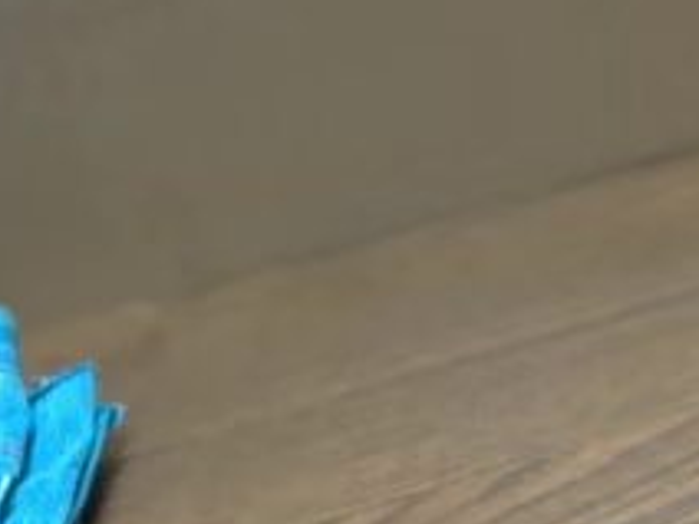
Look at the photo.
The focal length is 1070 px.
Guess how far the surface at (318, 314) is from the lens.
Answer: 0.565 metres.
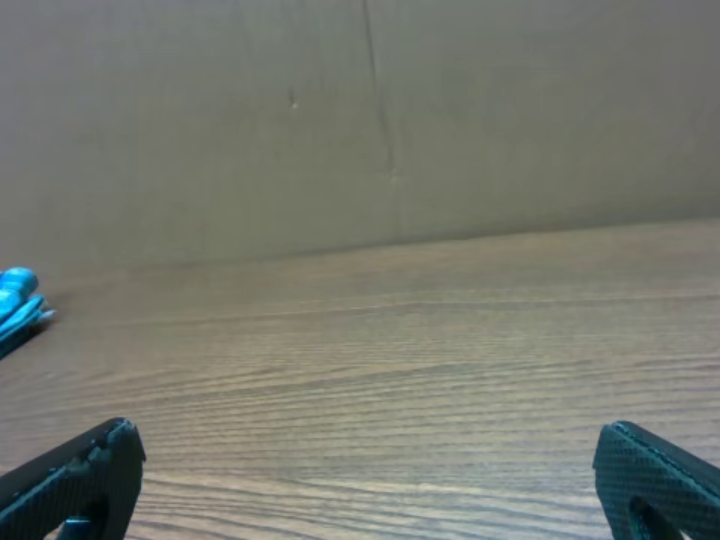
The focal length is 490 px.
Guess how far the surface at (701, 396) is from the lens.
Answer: 0.322 metres.
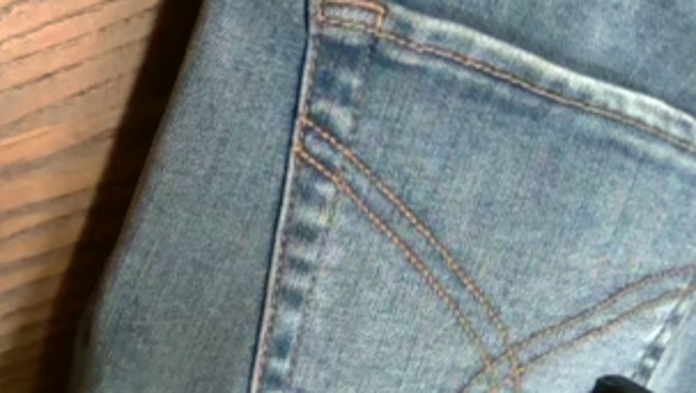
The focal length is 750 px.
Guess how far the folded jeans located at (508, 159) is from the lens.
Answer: 0.178 metres.
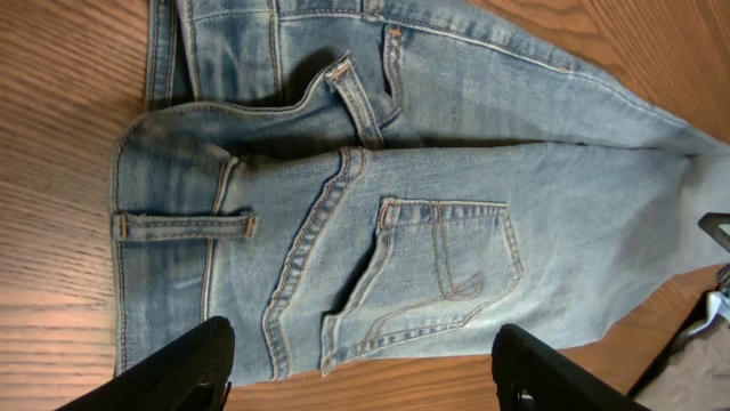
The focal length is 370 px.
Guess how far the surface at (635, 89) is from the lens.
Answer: 0.320 metres.
